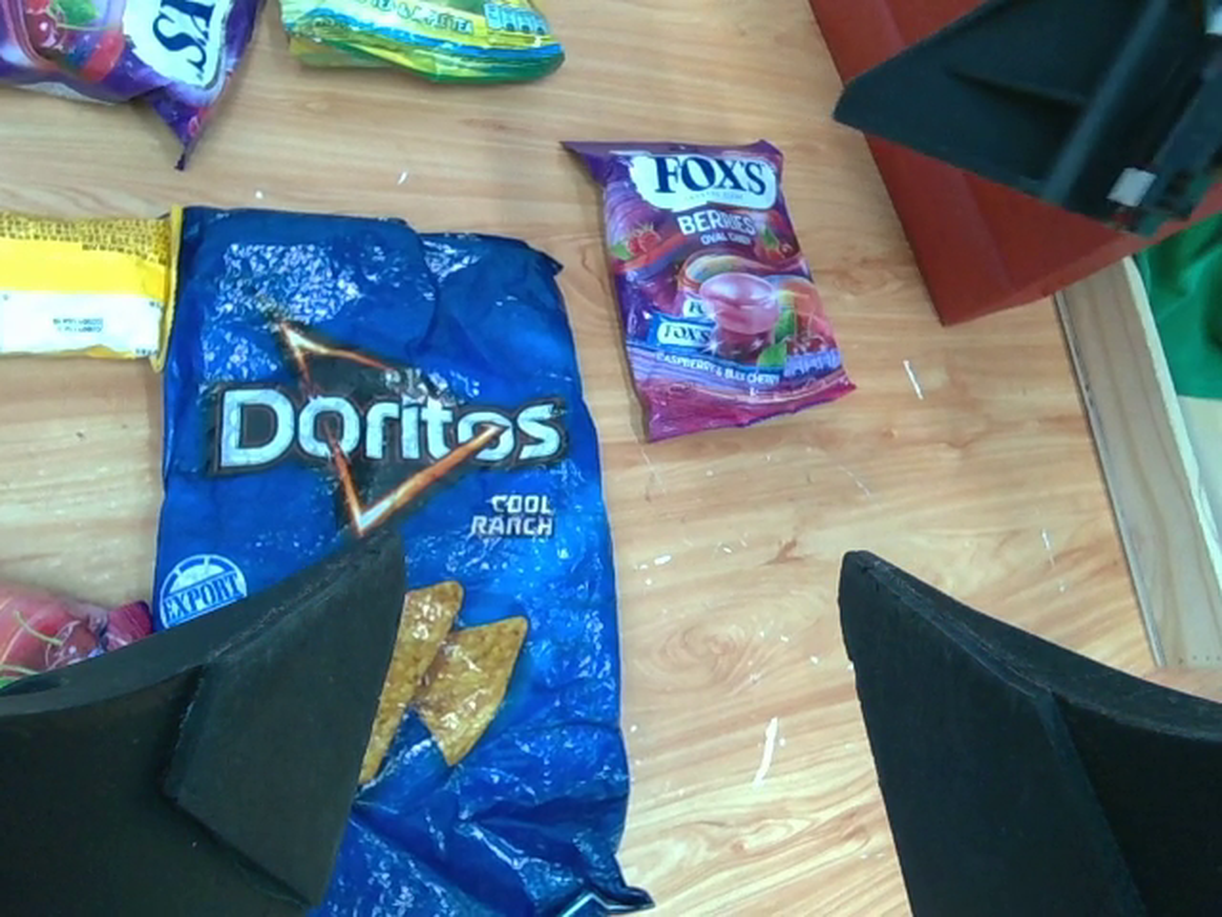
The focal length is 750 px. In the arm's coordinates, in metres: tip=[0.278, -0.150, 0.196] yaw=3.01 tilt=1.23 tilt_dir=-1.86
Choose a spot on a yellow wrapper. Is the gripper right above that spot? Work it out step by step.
Yellow wrapper: at (86, 285)
Where the gripper would land: (451, 627)
Error right in the picture ~ -0.142 m
Error up in the picture ~ 0.109 m
Picture right, in the arm's axes = (cos(yaw), sin(yaw)) = (cos(3.01), sin(3.01)) = (-0.991, 0.131)
Picture up, in the arm's axes = (-sin(yaw), cos(yaw)) = (-0.131, -0.991)
Move = error right * picture right + error up * picture up = -0.142 * (-0.991, 0.131) + 0.109 * (-0.131, -0.991) = (0.126, -0.127) m
Goal = tip + move = (0.278, -0.150) + (0.126, -0.127) = (0.404, -0.277) m
Distance to move = sqrt(0.126**2 + (-0.127)**2) = 0.179 m
Lined up (within 0.02 m)? 0.179 >= 0.02, so no
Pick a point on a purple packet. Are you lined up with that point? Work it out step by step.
Purple packet: at (728, 329)
Where the gripper would land: (451, 627)
Error right in the picture ~ 0.127 m
Error up in the picture ~ 0.160 m
Picture right, in the arm's axes = (cos(yaw), sin(yaw)) = (cos(3.01), sin(3.01)) = (-0.991, 0.131)
Picture up, in the arm's axes = (-sin(yaw), cos(yaw)) = (-0.131, -0.991)
Move = error right * picture right + error up * picture up = 0.127 * (-0.991, 0.131) + 0.160 * (-0.131, -0.991) = (-0.147, -0.142) m
Goal = tip + move = (0.278, -0.150) + (-0.147, -0.142) = (0.131, -0.292) m
Distance to move = sqrt((-0.147)**2 + (-0.142)**2) = 0.204 m
Lined up (within 0.02 m)? 0.204 >= 0.02, so no
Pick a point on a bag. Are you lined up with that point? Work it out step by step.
Bag: at (371, 373)
Where the gripper would land: (451, 627)
Error right in the picture ~ -0.041 m
Error up in the picture ~ 0.098 m
Picture right, in the arm's axes = (cos(yaw), sin(yaw)) = (cos(3.01), sin(3.01)) = (-0.991, 0.131)
Picture up, in the arm's axes = (-sin(yaw), cos(yaw)) = (-0.131, -0.991)
Move = error right * picture right + error up * picture up = -0.041 * (-0.991, 0.131) + 0.098 * (-0.131, -0.991) = (0.028, -0.102) m
Goal = tip + move = (0.278, -0.150) + (0.028, -0.102) = (0.306, -0.252) m
Distance to move = sqrt(0.028**2 + (-0.102)**2) = 0.106 m
Lined up (within 0.02 m)? 0.106 >= 0.02, so no
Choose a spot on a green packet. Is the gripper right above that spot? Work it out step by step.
Green packet: at (443, 39)
Where the gripper would land: (451, 627)
Error right in the picture ~ -0.033 m
Error up in the picture ~ 0.266 m
Picture right, in the arm's axes = (cos(yaw), sin(yaw)) = (cos(3.01), sin(3.01)) = (-0.991, 0.131)
Picture up, in the arm's axes = (-sin(yaw), cos(yaw)) = (-0.131, -0.991)
Move = error right * picture right + error up * picture up = -0.033 * (-0.991, 0.131) + 0.266 * (-0.131, -0.991) = (-0.002, -0.268) m
Goal = tip + move = (0.278, -0.150) + (-0.002, -0.268) = (0.276, -0.418) m
Distance to move = sqrt((-0.002)**2 + (-0.268)**2) = 0.268 m
Lined up (within 0.02 m)? 0.268 >= 0.02, so no
